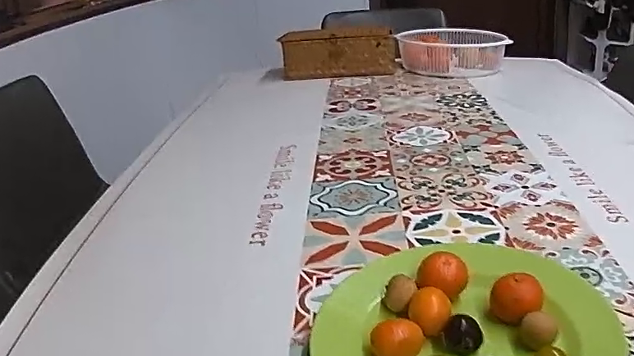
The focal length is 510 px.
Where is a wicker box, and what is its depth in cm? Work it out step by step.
Location: (342, 49)
Edges: (282, 55), (395, 49)
Span in pixels = √((395 - 282)² + (55 - 49)²) = 113 px
Actual span ≈ 25.6 cm
Distance from the camera = focal length · actual span / span in pixels = 510 · 25.6 / 113 = 115.5 cm
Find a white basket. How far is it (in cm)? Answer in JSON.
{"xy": [438, 53], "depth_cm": 104.1}
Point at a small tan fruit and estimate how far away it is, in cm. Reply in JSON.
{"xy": [401, 286], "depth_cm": 37.7}
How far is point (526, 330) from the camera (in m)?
0.342
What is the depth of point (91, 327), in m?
0.388
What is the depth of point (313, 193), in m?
0.591
